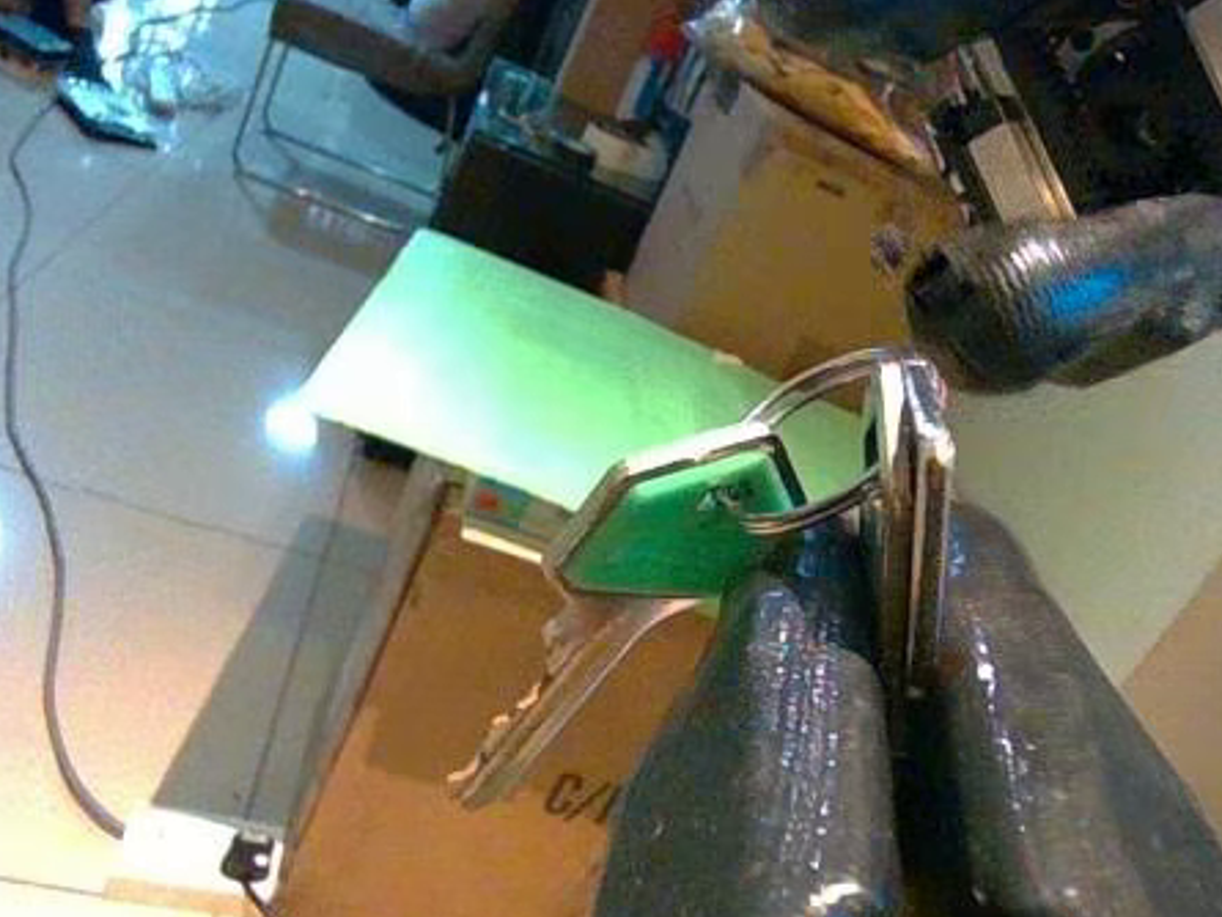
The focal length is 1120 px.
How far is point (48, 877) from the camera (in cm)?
91.3
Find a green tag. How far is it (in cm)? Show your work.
Pixel: (657, 534)
Endpoints: (549, 564), (798, 486)
Apparent size = sqrt((798 - 549)^2 + (564 - 486)^2) = 261 px
Physical size: about 2.5 cm
Depth = focal length * physical size / apparent size = 1120 * 2.5 / 261 = 10.7 cm
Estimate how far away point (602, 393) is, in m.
0.941
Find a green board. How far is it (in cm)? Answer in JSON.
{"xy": [514, 380], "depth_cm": 88.7}
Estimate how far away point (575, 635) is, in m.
0.112
